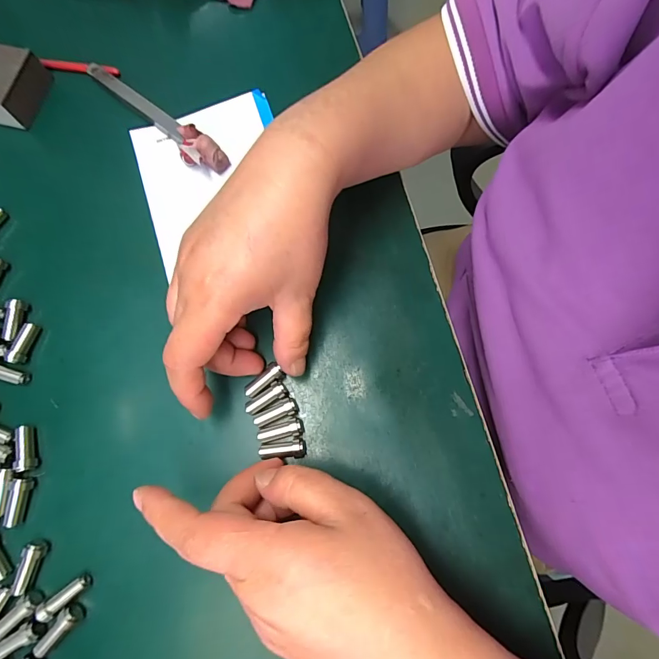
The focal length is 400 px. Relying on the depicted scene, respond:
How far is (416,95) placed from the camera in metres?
0.236

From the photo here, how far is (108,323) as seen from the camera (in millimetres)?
267

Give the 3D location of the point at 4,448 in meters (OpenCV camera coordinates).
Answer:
(-0.194, 0.071, 0.239)

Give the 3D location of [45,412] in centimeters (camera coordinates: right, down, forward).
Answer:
(-17.8, 5.2, 25.0)

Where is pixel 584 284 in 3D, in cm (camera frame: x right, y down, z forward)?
(12.5, -2.2, 19.3)

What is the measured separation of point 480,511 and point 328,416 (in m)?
0.103

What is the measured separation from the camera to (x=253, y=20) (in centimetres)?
33.5

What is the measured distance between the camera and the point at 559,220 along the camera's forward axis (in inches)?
7.91

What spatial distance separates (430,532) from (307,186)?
0.200 metres

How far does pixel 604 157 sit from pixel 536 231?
43 millimetres

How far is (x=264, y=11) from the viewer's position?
0.330 meters

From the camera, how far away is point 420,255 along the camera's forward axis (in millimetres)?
271

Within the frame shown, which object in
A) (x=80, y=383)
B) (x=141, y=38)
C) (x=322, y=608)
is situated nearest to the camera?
(x=322, y=608)

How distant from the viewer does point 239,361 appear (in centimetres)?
23.7

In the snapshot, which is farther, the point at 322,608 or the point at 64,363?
the point at 64,363

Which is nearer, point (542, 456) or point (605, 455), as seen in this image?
point (605, 455)

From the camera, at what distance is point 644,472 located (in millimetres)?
164

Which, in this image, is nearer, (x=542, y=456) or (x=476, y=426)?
(x=542, y=456)

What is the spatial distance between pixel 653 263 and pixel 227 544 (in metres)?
0.218

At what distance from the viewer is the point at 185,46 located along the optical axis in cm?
36.8

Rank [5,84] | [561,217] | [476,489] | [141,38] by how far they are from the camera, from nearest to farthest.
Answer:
[561,217], [476,489], [5,84], [141,38]

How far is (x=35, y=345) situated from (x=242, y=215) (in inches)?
7.19
